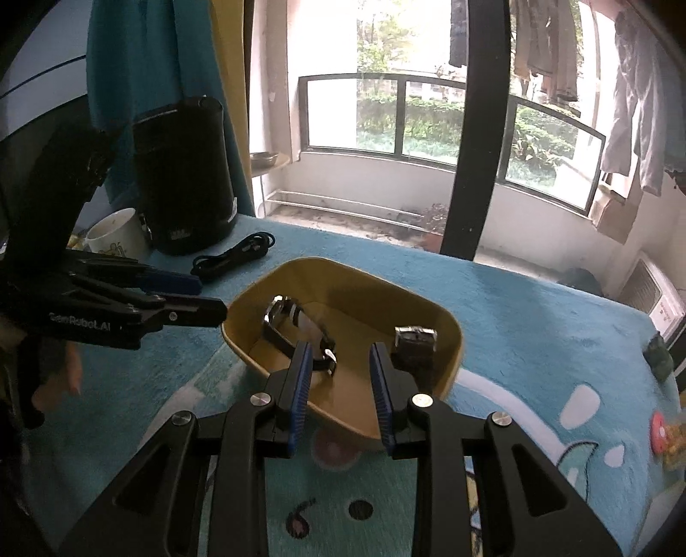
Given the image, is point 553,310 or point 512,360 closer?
point 512,360

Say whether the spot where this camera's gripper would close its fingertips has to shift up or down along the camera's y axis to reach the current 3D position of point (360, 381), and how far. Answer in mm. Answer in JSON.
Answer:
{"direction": "down", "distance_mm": 38}

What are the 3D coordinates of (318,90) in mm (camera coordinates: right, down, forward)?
(-158, -1409, 1536)

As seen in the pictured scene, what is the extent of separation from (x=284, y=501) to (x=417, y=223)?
5.825ft

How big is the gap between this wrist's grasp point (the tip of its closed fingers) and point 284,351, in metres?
0.07

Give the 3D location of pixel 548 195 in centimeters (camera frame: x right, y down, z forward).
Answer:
(141.4, -60.6, 130.8)

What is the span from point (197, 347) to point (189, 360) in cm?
1.7

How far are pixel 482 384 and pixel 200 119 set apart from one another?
0.38 meters

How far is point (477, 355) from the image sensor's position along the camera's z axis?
0.681 ft

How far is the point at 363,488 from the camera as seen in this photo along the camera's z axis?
0.13 metres

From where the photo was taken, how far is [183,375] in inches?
7.64

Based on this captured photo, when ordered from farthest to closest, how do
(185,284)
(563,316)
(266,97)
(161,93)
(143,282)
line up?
(266,97) > (161,93) > (563,316) > (185,284) > (143,282)

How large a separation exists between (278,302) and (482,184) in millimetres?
349

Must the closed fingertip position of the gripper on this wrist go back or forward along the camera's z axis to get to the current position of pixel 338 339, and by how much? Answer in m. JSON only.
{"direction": "forward", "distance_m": 0.094}

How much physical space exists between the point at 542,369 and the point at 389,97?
1804 millimetres

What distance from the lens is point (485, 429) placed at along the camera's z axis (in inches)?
2.53

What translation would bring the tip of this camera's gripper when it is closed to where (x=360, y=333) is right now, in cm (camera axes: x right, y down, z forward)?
(1.6, 0.6, 9.9)

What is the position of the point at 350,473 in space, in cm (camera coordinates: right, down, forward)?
(0.7, 12.4, 14.0)

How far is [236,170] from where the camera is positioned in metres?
0.39

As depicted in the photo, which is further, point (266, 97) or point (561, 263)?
point (266, 97)

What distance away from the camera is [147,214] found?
0.30 metres

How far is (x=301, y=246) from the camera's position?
0.35m

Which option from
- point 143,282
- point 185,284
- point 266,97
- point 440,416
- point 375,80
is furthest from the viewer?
point 266,97

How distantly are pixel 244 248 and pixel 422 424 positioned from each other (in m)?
0.30

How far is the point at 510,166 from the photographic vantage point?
4.389 ft

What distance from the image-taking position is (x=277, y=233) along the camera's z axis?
1.252ft

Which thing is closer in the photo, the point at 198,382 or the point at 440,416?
the point at 440,416
